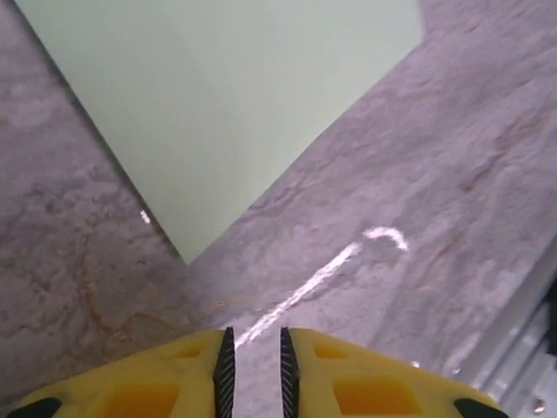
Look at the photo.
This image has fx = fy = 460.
| pixel (477, 130) minus pixel (208, 370) depth | 9.7 centimeters |
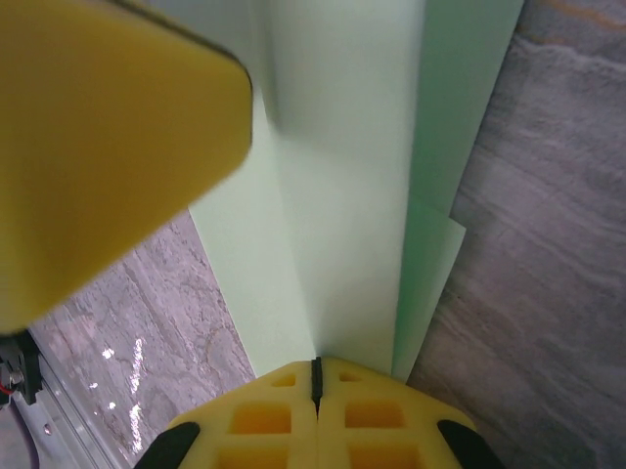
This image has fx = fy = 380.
| pixel (131, 409) minus pixel (520, 140) depth | 13.4 centimeters |
